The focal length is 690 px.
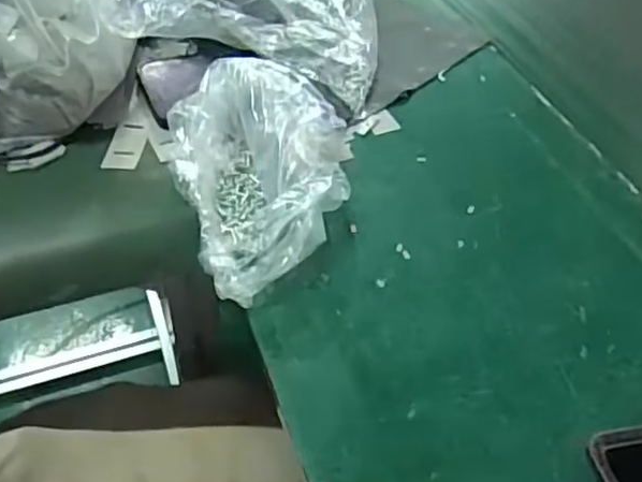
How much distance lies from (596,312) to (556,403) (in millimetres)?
68

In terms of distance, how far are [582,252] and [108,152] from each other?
32.3 centimetres

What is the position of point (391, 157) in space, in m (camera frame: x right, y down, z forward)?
(0.051, -0.063, 0.515)

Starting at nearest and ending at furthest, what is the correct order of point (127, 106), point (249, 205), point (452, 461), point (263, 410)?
point (452, 461) → point (249, 205) → point (127, 106) → point (263, 410)

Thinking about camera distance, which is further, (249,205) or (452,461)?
(249,205)

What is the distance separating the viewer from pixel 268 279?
1.356ft

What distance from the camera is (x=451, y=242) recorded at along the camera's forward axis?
18.29 inches

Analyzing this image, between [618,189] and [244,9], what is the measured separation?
1.026 feet

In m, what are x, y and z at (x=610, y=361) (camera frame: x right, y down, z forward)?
(0.159, 0.065, 0.412)

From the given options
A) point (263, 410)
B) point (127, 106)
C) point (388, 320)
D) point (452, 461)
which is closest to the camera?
point (452, 461)

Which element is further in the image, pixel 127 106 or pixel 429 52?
pixel 429 52

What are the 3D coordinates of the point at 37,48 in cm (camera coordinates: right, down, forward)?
(-19.4, -13.1, 44.8)

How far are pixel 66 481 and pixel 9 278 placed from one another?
14.0cm

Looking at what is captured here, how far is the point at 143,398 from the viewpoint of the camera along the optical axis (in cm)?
56.9

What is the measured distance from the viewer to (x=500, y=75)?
58.1 cm

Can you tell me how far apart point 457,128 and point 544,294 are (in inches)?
6.18

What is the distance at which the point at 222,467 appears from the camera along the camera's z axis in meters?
0.513

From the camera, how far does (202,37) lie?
534 millimetres

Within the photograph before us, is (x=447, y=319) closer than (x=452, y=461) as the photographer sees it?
No

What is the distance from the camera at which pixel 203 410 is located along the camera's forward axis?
22.47 inches

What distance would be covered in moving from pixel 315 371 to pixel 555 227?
0.193 meters

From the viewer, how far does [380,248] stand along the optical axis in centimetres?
45.8

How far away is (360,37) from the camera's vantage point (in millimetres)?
582
